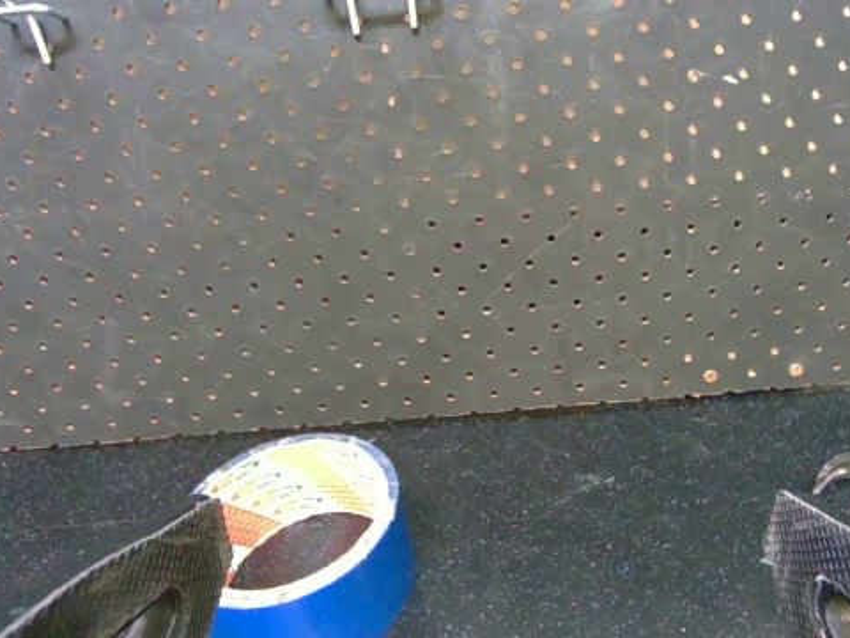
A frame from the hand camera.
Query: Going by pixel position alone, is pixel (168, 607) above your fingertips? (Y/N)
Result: N
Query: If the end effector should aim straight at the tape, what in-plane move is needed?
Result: left: 6.9 cm, then down: 10.1 cm
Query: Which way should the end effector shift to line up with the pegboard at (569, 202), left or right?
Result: right
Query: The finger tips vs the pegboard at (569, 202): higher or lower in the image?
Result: lower
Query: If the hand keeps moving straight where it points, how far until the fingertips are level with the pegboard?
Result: approx. 23.2 cm
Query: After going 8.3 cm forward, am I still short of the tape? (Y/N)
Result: N
